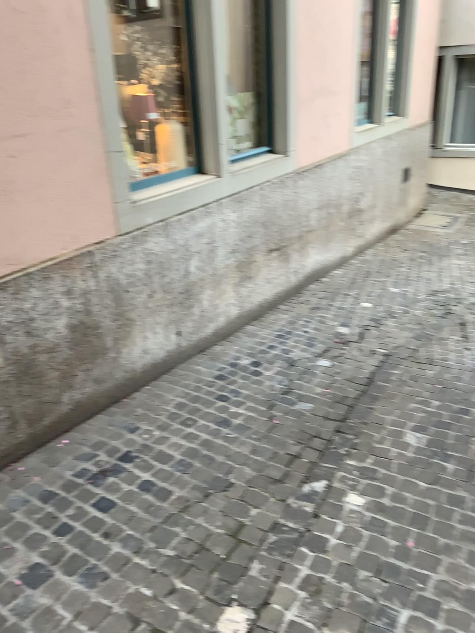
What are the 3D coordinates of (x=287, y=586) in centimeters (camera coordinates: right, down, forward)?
(18, 101, 192)

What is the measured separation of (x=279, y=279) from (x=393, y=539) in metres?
2.68

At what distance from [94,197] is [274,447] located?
160 centimetres

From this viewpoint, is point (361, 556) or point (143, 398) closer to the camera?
point (361, 556)

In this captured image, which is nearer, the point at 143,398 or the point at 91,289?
the point at 91,289

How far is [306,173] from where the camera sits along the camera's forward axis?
468cm

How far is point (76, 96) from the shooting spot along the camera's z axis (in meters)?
2.51

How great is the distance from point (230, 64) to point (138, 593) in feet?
12.3

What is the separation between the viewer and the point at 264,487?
245cm

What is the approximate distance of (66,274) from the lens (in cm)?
263

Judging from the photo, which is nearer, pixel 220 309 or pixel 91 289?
pixel 91 289

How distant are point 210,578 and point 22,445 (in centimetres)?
118

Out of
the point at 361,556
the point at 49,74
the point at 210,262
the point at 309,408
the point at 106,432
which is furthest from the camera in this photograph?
the point at 210,262

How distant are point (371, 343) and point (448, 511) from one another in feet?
6.23

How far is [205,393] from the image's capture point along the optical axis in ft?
10.8

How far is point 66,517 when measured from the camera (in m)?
2.22

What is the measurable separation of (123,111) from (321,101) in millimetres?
2245

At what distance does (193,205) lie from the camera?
11.2 ft

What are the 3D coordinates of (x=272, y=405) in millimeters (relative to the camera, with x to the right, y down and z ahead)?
(214, 576, 3172)

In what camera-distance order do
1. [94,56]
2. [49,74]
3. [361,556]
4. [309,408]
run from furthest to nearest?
[309,408] > [94,56] > [49,74] > [361,556]

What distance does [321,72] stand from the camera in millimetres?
4625

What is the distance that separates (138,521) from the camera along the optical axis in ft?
7.27

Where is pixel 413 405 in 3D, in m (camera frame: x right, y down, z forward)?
(1.06, 0.58, 3.18)
